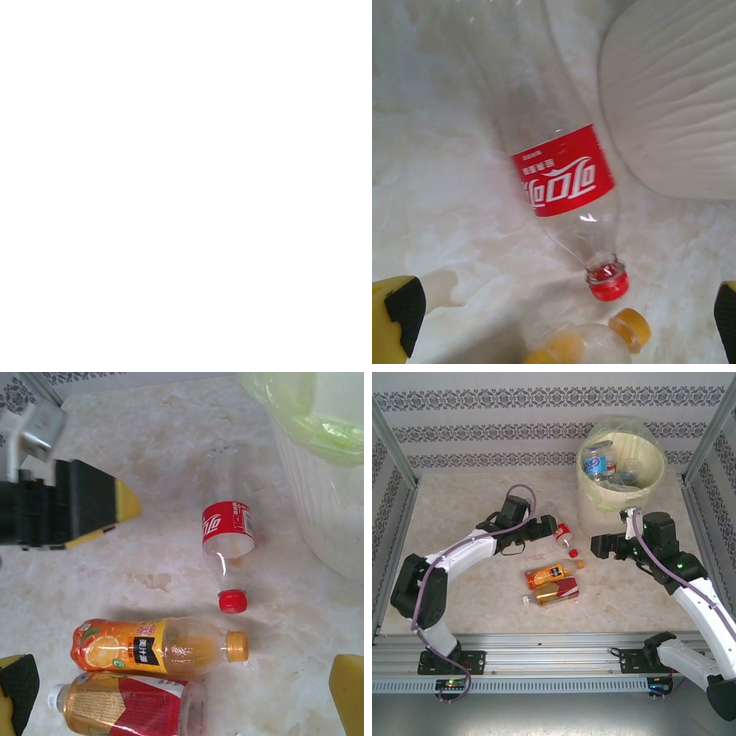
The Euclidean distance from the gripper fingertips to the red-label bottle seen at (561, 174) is 4 inches.
